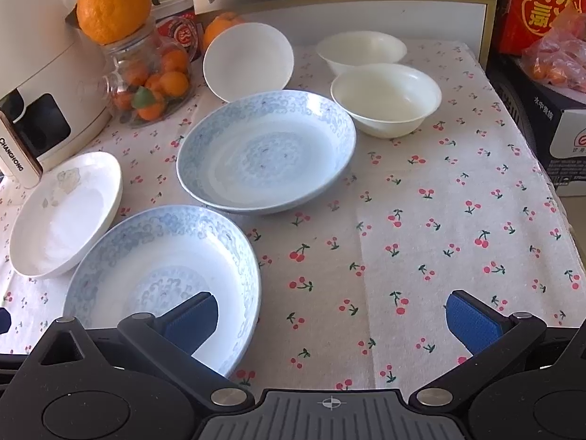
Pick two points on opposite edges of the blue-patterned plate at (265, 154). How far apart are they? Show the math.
Real span ≈ 17.6 cm
Opposite edges: (178, 176), (354, 130)
Span in the image = √((354 − 178)² + (176 − 130)²) = 182 px
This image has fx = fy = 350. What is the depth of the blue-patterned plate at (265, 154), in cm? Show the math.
Depth = focal length × real span / span in the image = 350 × 17.6 / 182 = 33.8 cm
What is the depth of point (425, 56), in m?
0.48
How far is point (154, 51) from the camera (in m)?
0.39
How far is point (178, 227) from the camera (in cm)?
28.8
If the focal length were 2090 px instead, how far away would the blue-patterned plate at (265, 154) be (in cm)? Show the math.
Depth = focal length × real span / span in the image = 2090 × 17.6 / 182 = 202.1 cm
